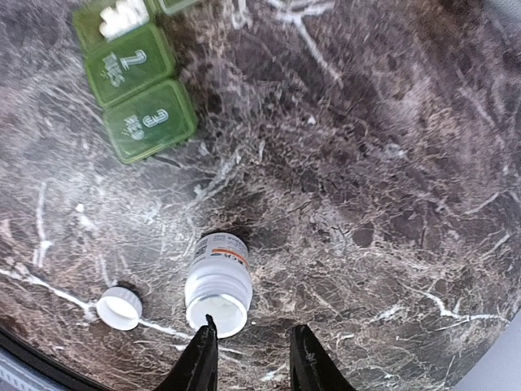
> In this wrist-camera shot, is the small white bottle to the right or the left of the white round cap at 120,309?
right
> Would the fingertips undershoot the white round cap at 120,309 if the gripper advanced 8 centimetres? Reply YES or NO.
NO.
